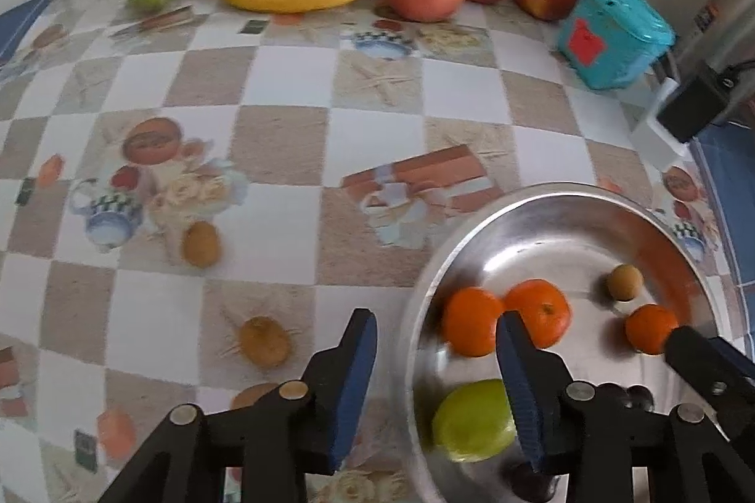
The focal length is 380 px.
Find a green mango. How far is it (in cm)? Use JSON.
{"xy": [472, 420], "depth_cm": 15.7}
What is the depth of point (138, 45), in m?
0.235
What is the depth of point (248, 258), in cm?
19.7
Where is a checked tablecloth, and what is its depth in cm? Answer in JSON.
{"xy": [277, 136], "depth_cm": 23.1}
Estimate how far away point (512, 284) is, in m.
0.223
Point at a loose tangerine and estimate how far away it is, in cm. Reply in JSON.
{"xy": [472, 320], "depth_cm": 17.9}
